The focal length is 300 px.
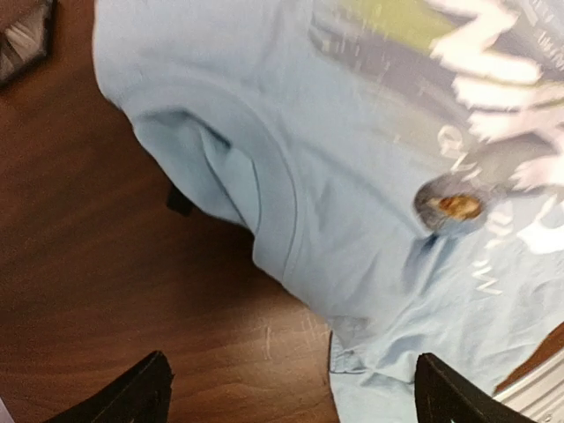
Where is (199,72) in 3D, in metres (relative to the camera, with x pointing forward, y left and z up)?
(0.161, 0.055, 0.091)

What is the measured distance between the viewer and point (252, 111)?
153mm

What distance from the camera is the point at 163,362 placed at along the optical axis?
0.296ft

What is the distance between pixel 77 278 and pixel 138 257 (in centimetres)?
5.9

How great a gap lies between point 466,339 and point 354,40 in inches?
8.47

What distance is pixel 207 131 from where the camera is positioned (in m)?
0.16

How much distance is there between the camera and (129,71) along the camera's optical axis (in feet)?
0.53

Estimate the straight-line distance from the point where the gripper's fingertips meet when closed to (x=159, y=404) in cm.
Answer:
4.8

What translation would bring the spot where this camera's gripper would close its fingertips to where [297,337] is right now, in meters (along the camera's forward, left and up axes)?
(0.086, -0.004, -0.021)

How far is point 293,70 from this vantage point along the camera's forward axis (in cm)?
16.4

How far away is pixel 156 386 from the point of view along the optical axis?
82mm

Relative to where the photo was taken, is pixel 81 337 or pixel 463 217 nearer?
pixel 463 217

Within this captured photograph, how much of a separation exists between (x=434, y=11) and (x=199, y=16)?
0.17 meters

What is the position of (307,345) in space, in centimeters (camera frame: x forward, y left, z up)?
(17.9, -1.1, -8.0)

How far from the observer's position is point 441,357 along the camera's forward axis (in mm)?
169

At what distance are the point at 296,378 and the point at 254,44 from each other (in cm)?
21.9

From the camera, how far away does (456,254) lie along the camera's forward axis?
0.505 feet

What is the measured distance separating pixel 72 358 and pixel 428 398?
0.25 metres

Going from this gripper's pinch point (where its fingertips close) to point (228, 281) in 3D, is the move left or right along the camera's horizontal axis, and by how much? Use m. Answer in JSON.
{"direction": "left", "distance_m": 0.038}

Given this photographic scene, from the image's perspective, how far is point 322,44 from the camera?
0.17 meters

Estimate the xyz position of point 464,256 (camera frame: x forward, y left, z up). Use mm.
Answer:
(156, -105, -21)

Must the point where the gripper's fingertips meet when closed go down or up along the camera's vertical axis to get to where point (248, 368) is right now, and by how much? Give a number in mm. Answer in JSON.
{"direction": "down", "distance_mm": 45}

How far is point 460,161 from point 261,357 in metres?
0.17

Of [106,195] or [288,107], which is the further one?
[106,195]

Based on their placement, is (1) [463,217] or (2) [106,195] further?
(2) [106,195]
